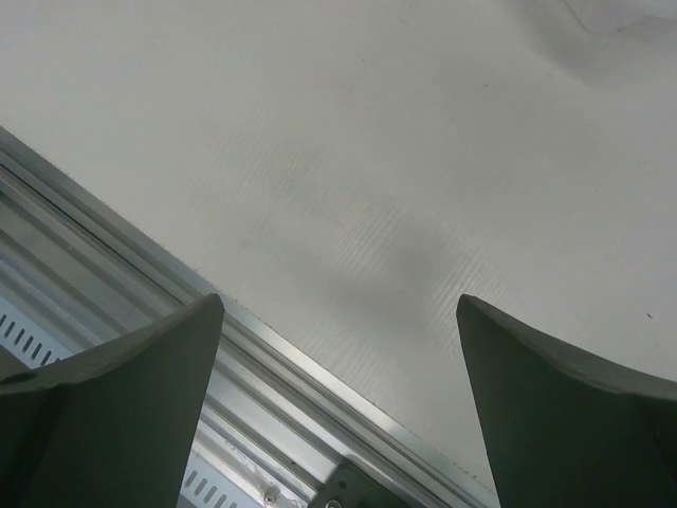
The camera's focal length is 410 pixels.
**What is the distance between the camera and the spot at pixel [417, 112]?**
33.0 cm

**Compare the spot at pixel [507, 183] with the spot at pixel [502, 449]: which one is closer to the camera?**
the spot at pixel [502, 449]

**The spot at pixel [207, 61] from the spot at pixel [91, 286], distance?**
22.5 cm

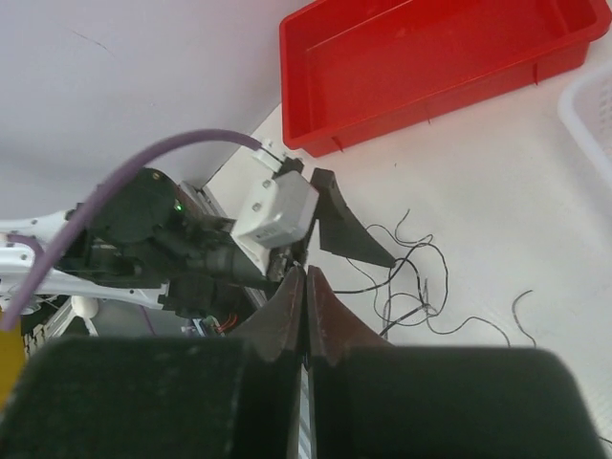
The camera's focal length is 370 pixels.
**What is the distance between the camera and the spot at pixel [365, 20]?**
69.0 cm

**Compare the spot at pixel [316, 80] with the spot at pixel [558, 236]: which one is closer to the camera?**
the spot at pixel [558, 236]

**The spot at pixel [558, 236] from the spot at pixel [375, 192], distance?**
24.8 cm

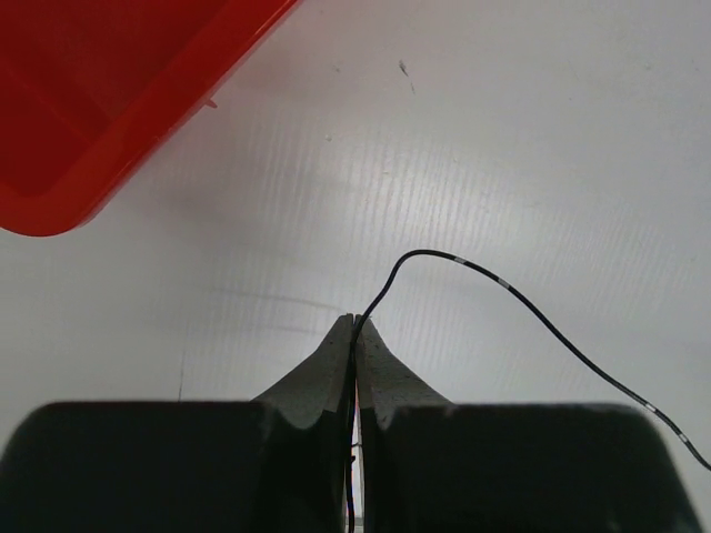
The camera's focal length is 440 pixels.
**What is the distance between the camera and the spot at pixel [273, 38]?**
20.7 cm

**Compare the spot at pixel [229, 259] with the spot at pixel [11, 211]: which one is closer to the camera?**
the spot at pixel [11, 211]

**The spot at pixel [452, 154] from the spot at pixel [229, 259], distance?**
13.1 cm

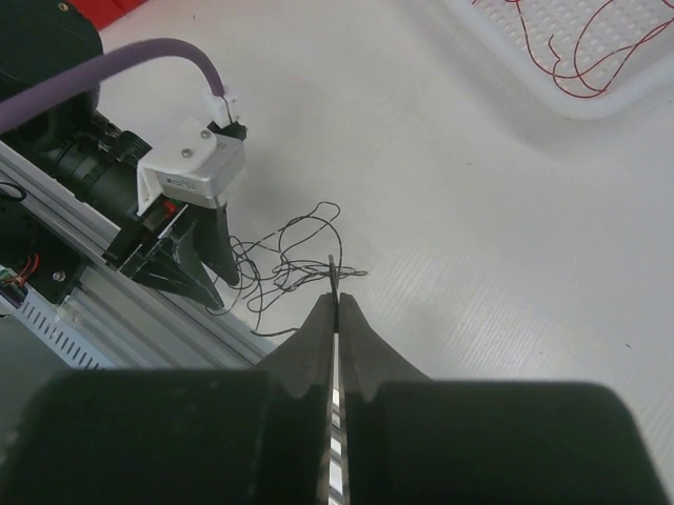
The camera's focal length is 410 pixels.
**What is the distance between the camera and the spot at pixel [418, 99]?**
42.5 cm

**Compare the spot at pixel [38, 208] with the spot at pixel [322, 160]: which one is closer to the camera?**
the spot at pixel [322, 160]

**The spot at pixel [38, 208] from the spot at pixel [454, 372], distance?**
54.6 cm

